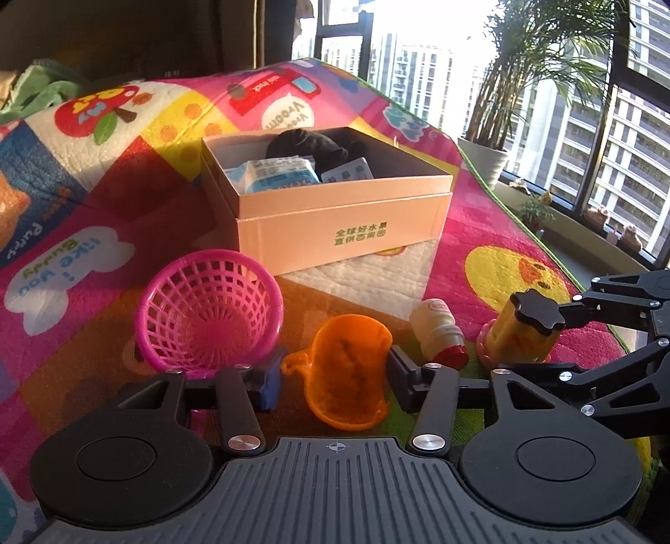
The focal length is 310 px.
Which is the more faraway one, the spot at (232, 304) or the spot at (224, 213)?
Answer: The spot at (224, 213).
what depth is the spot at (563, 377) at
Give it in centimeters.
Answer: 12.1 cm.
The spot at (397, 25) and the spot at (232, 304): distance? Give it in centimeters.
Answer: 282.4 cm.
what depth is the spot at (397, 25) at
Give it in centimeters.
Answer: 195.8 cm.
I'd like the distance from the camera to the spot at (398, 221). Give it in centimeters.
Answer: 26.2 cm.
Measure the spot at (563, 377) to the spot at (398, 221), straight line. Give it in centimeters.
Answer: 18.2 cm.
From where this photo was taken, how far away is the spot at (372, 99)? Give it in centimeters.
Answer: 52.8 cm.
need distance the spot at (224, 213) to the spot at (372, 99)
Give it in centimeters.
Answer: 44.1 cm.
